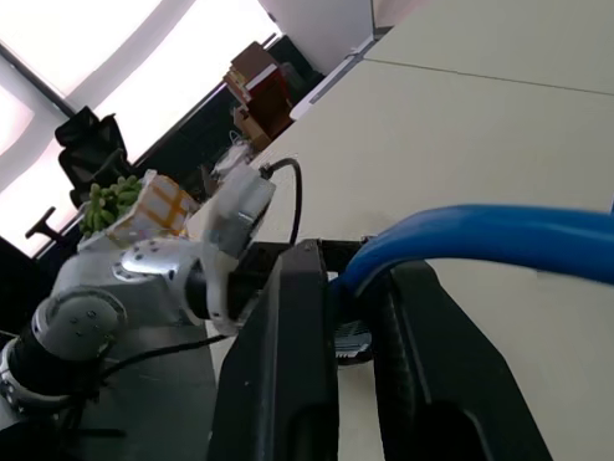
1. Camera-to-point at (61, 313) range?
Approximately 0.334 m.
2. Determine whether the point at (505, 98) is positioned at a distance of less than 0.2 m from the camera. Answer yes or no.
No.
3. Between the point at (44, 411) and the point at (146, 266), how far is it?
Approximately 0.141 m.
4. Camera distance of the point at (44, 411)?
Approximately 0.363 m.
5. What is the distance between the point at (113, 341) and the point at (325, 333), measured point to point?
Approximately 0.332 m.
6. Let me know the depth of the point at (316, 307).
Approximately 0.072 m.
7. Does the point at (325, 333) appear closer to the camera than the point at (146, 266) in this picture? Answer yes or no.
Yes.
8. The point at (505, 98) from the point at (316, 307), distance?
Approximately 0.460 m.
